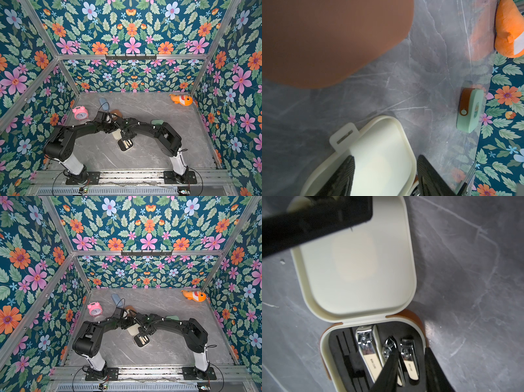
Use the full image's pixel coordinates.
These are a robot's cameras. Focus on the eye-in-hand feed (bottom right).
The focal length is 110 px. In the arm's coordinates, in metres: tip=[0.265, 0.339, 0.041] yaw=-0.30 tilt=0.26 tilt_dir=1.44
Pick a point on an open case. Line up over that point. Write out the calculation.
Open case: pixel (327, 342)
Where the gripper would land: (406, 343)
Gap right in the image ≈ -0.083 m
Gap up in the image ≈ -0.003 m
Image right, in the arm's axes = (cos(yaw), sin(yaw)) = (cos(-0.30), sin(-0.30)) = (0.955, -0.296)
Image up, in the arm's axes = (-sin(yaw), cos(yaw)) = (0.296, 0.955)
Move = gap right × image right + gap up × image up = -0.083 × (0.955, -0.296) + (-0.003) × (0.296, 0.955) = (-0.080, 0.022) m
New position = tip + move = (0.265, 0.339) + (-0.080, 0.022) = (0.185, 0.361) m
Distance to move = √((-0.080)² + 0.022²) = 0.083 m
Already lined up (within 0.02 m)? 0.083 ≥ 0.02, so no
